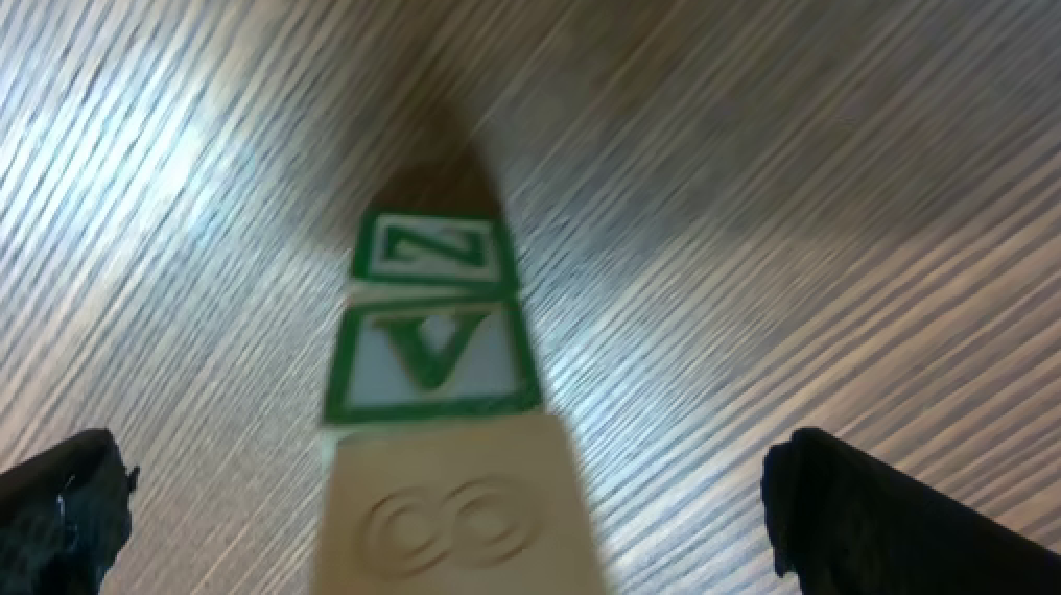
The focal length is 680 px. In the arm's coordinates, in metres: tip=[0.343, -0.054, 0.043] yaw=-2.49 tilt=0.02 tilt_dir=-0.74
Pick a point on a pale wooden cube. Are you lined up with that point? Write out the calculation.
Pale wooden cube: at (458, 522)
Where the gripper would land: (453, 270)
Error right in the image: about 0.001 m
Error up in the image: about 0.013 m, after correcting for the viewing angle (in raw pixels, the point is below the landing spot)
Image right, in the arm's axes = (cos(yaw), sin(yaw)) = (cos(-2.49), sin(-2.49)) = (-0.795, -0.606)
Image up, in the arm's axes = (-sin(yaw), cos(yaw)) = (0.606, -0.795)
Move = error right * image right + error up * image up = 0.001 * (-0.795, -0.606) + 0.013 * (0.606, -0.795) = (0.007, -0.011) m
Target = tip + move = (0.343, -0.054) + (0.007, -0.011) = (0.350, -0.065) m
Distance to move = sqrt(0.007^2 + (-0.011)^2) = 0.013 m
Lined up (within 0.02 m)? 0.013 < 0.02, so yes
